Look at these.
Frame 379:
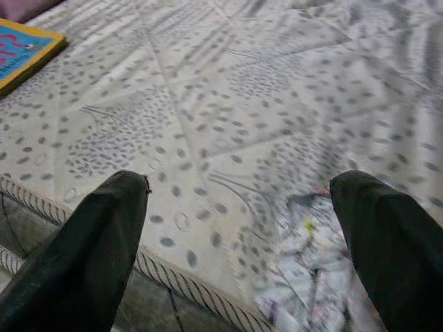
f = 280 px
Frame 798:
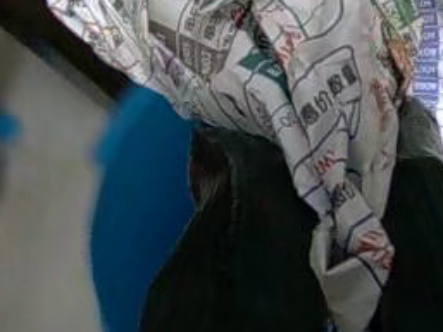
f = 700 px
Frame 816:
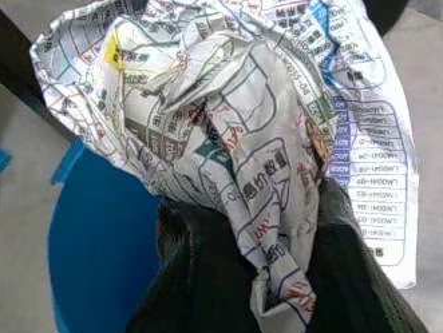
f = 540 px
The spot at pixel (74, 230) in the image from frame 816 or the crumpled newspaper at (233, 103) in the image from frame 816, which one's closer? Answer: Going with the crumpled newspaper at (233, 103) in the image from frame 816.
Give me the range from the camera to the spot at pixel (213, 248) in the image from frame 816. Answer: Close to 0.064 m.
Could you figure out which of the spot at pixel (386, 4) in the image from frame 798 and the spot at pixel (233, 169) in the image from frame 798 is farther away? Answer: The spot at pixel (386, 4) in the image from frame 798 is the farther one.
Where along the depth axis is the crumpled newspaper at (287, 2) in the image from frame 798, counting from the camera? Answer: Somewhere near 0.072 m.
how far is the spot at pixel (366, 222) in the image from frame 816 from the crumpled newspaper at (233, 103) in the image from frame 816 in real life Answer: Best guess: 0.058 m.
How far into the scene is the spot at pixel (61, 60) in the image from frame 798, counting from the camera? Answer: I'd estimate 0.596 m.
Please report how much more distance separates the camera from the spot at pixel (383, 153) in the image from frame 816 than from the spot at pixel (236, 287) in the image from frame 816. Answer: Approximately 0.056 m.
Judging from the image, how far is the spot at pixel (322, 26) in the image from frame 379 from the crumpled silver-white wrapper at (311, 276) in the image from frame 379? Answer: Just about 0.281 m.
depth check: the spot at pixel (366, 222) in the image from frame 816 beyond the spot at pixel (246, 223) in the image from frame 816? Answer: Yes
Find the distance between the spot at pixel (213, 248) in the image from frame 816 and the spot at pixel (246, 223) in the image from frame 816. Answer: Just about 0.005 m.
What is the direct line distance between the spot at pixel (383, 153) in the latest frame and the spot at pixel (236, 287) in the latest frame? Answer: approx 0.067 m
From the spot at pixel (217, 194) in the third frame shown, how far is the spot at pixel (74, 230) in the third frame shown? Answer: 0.404 m
